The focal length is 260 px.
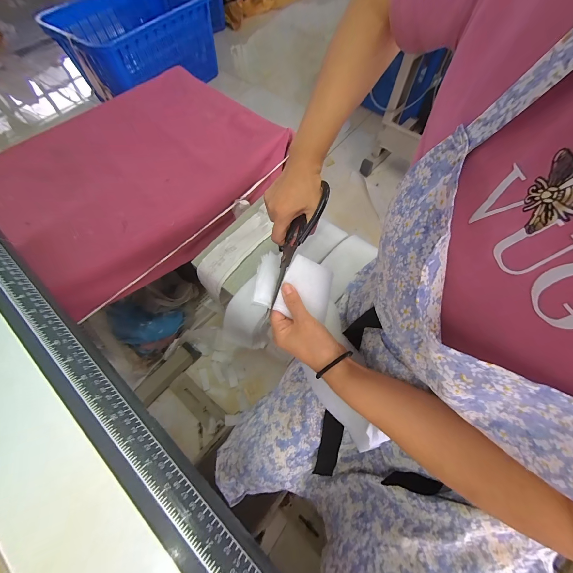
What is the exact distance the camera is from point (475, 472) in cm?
21.0

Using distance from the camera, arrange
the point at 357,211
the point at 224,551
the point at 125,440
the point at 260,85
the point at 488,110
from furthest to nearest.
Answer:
the point at 260,85 → the point at 357,211 → the point at 125,440 → the point at 224,551 → the point at 488,110

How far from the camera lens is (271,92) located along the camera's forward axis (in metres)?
1.735

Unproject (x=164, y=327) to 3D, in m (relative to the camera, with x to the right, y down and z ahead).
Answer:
(-0.417, 0.141, 0.871)

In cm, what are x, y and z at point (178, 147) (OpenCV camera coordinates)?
(-28.9, -37.2, 68.2)

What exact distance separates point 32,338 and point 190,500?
0.215 m

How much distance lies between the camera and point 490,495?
0.670 ft

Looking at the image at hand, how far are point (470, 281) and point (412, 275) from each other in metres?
0.040

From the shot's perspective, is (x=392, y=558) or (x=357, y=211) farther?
(x=357, y=211)

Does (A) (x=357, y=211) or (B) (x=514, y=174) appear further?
(A) (x=357, y=211)

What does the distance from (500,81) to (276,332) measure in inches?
11.11

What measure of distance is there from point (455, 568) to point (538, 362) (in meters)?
0.317

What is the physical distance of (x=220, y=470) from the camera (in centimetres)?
42.3

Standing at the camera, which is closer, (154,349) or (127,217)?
(127,217)

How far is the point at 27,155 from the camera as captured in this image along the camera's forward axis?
0.639 metres

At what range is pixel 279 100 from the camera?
1.795 metres

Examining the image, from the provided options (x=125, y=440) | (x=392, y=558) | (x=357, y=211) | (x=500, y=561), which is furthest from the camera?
(x=357, y=211)

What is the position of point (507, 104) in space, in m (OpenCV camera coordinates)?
(0.122, -0.101, 0.141)

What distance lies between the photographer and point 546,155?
0.429 ft

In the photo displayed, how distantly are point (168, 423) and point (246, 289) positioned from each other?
2.051 ft

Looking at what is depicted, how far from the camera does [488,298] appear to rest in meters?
0.158

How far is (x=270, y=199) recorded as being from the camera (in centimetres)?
35.6

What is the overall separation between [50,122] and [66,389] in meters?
2.270
